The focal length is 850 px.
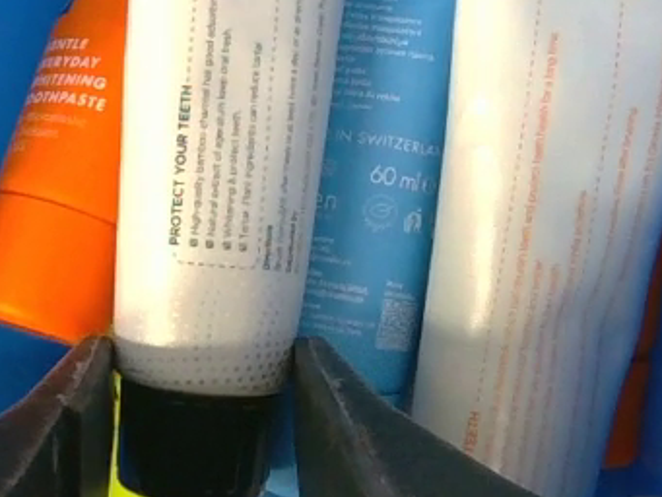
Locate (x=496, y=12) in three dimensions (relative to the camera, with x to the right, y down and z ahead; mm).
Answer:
(26, -38, 143)

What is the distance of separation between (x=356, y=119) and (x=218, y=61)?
4.1cm

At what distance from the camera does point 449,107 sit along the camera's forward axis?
16.0 cm

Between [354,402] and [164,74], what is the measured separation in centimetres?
5.5

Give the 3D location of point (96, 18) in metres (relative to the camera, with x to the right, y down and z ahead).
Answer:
(-0.044, -0.043, 0.155)

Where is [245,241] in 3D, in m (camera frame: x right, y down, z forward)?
(-0.013, -0.001, 0.128)

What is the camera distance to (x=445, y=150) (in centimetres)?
15.3

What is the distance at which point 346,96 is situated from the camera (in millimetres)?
160

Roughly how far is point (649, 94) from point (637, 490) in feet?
0.252

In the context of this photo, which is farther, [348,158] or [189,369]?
[348,158]

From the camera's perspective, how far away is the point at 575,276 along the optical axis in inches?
5.71

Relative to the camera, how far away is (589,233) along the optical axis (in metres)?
0.145

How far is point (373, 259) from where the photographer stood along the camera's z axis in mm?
156

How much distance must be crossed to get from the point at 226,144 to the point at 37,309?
46 millimetres

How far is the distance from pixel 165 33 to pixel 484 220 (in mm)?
61

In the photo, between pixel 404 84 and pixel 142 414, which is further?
pixel 404 84

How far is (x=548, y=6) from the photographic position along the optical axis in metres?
0.142

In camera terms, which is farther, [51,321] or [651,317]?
[651,317]

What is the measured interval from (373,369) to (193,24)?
7.1 centimetres

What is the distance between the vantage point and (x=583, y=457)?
0.499 feet

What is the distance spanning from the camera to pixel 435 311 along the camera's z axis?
0.500ft
